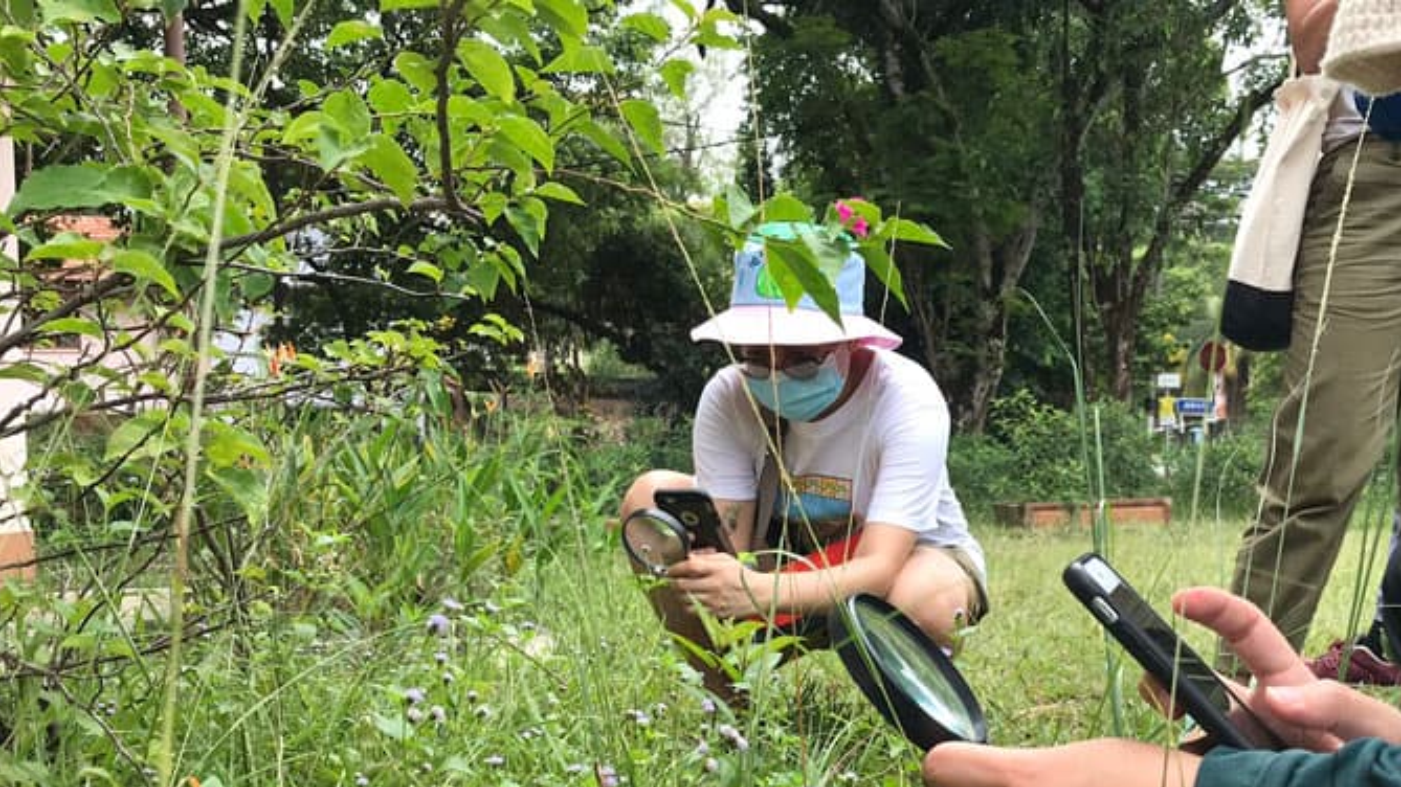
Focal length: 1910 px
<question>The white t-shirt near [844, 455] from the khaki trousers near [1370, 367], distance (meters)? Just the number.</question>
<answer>0.96</answer>
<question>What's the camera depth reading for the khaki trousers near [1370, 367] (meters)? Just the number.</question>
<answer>3.32</answer>
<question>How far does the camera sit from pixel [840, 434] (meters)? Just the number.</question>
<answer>3.56</answer>
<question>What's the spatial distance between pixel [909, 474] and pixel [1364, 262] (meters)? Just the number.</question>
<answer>0.87</answer>
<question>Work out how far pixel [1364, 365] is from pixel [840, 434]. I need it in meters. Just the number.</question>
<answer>0.96</answer>
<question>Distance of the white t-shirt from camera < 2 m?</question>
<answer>No.</answer>
